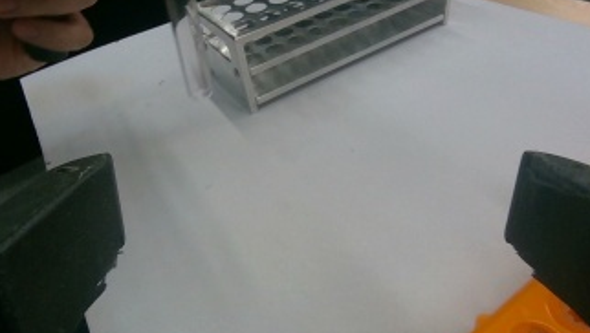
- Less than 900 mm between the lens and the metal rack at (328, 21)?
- Yes
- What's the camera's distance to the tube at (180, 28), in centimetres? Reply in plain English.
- The estimated depth of the tube at (180, 28) from the camera is 20.4 cm.
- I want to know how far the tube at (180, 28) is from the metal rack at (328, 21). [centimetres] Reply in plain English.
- As the crow flies, the tube at (180, 28) to the metal rack at (328, 21) is 19.5 cm.
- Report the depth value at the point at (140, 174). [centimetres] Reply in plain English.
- In camera coordinates, the point at (140, 174) has a depth of 31.7 cm.
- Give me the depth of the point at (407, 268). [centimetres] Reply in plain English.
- The depth of the point at (407, 268) is 22.9 cm.
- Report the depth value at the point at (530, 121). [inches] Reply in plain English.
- The distance between the lens and the point at (530, 121) is 12.0 in.
